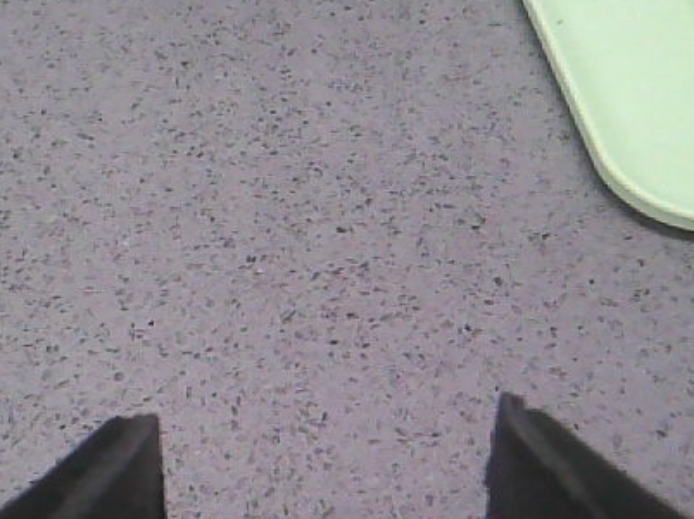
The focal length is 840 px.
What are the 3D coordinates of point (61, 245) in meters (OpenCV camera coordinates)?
(-0.091, -0.004, 0.268)

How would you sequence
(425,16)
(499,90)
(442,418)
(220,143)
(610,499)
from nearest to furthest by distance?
(610,499) → (442,418) → (220,143) → (499,90) → (425,16)

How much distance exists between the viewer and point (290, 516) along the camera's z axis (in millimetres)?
218

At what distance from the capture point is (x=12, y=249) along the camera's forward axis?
0.266 m

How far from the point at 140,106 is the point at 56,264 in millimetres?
75

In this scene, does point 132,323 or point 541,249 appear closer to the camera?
point 132,323

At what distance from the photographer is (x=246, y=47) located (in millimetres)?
331

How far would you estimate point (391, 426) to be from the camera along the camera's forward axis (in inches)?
9.23

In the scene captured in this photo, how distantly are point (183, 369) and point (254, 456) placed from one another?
0.112 feet

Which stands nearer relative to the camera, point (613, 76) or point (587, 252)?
point (587, 252)

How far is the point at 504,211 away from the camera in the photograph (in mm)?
285

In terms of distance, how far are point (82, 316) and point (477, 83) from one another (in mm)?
169

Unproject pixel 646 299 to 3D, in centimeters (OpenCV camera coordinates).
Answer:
(9.2, 1.2, 26.5)

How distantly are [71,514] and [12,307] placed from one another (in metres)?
0.182

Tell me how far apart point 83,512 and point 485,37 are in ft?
0.950

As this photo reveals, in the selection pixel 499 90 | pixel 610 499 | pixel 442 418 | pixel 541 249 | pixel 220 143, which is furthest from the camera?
pixel 499 90

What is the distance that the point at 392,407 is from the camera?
9.37 inches

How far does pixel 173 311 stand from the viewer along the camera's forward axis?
0.255 metres

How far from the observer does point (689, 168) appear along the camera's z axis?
298mm

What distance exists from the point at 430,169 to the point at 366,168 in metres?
0.022

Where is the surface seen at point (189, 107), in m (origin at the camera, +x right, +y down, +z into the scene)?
(-0.058, -0.056, 0.310)

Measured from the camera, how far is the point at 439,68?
32.8 cm

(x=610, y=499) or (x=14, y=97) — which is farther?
(x=14, y=97)
